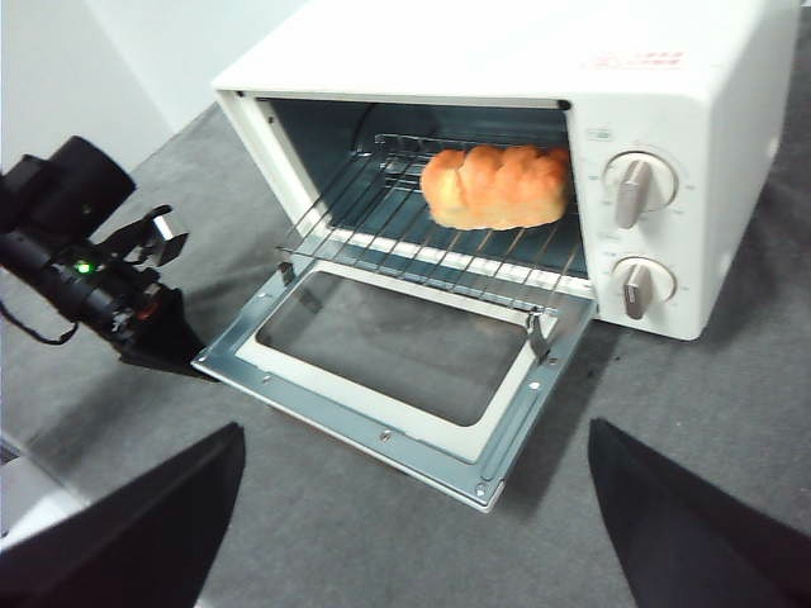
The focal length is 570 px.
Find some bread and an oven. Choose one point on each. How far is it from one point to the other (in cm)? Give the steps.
Bread: at (488, 186), depth ~ 39.5 cm
Oven: at (407, 335), depth ~ 48.7 cm
Gap across the image ~ 12.2 cm
Depth gap = 48.7 - 39.5 = 9.2 cm
Straight-line distance = sqrt(gap across the image**2 + depth gap**2) = sqrt(12.2**2 + 9.2**2) = 15.3 cm
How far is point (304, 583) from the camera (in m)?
0.369
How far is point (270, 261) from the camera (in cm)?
61.7
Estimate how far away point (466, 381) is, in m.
0.437
